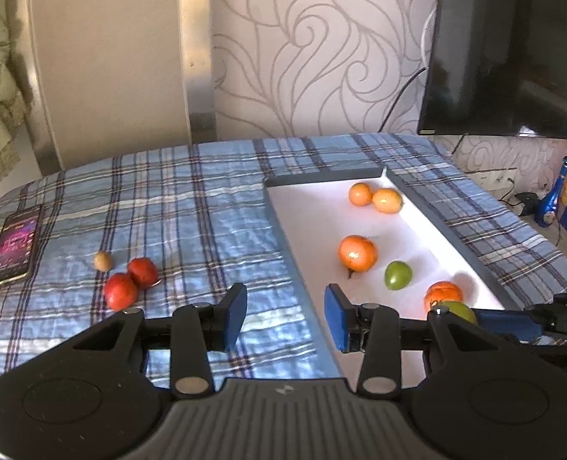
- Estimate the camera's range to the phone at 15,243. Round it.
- ~32 cm
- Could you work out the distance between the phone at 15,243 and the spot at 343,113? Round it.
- ~69 cm
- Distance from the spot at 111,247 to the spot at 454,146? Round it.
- ~90 cm
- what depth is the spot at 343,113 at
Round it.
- ~68 cm
